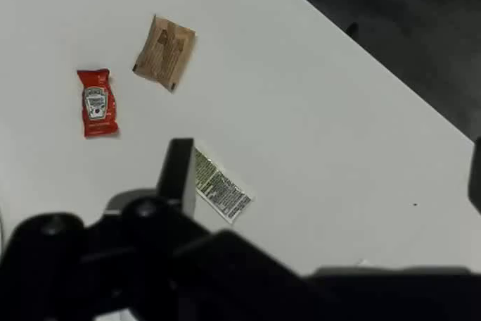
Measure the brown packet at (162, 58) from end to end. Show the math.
Physical size ≈ 6.0 cm
Endpoints: (153, 80), (176, 25)
Apparent size = √((176 − 153)² + (80 − 25)²) = 60 px
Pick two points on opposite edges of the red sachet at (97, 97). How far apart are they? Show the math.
Physical size ≈ 6.7 cm
Endpoints: (94, 70), (101, 134)
Apparent size = √((101 − 94)² + (134 − 70)²) = 64 px
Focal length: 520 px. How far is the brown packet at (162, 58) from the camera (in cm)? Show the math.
Distance = focal length × physical size / apparent size = 520 × 6.0 / 60 = 52.0 cm
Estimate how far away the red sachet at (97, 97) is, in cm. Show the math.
Distance = focal length × physical size / apparent size = 520 × 6.7 / 64 = 54.4 cm
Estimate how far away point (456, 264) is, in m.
0.464
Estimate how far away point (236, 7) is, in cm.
49.7
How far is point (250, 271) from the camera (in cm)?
8.8
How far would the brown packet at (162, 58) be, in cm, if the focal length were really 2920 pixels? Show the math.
Distance = focal length × physical size / apparent size = 2920 × 6.0 / 60 = 292.0 cm
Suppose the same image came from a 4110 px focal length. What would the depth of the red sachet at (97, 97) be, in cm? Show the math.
Distance = focal length × physical size / apparent size = 4110 × 6.7 / 64 = 430.3 cm
